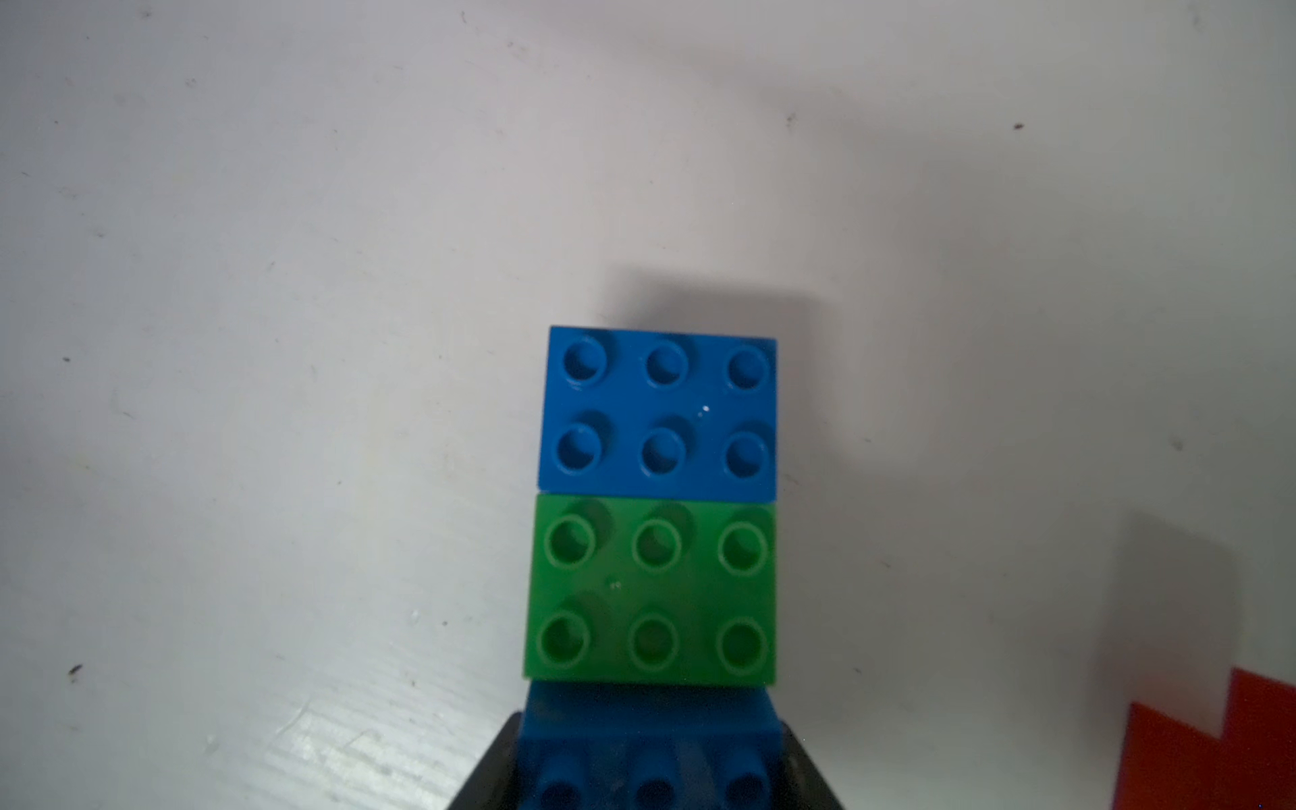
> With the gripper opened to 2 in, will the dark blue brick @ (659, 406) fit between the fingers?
yep
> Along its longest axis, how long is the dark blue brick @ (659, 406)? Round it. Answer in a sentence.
My estimate is 2 in.
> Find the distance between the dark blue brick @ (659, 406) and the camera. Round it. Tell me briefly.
3 in.
